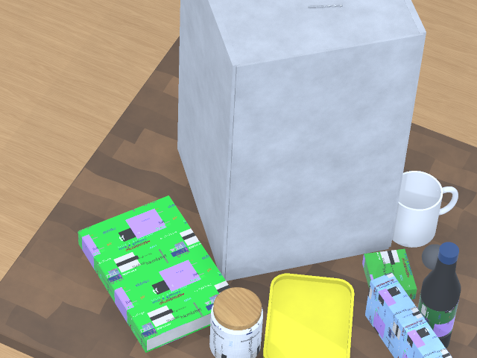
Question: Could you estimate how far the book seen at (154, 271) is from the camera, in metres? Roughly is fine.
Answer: 2.9

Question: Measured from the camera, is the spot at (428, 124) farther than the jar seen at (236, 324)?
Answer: Yes

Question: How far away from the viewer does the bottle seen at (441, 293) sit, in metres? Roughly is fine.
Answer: 2.8

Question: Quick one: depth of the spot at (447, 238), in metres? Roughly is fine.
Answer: 3.1

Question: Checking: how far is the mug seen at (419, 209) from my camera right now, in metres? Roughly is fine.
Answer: 3.1

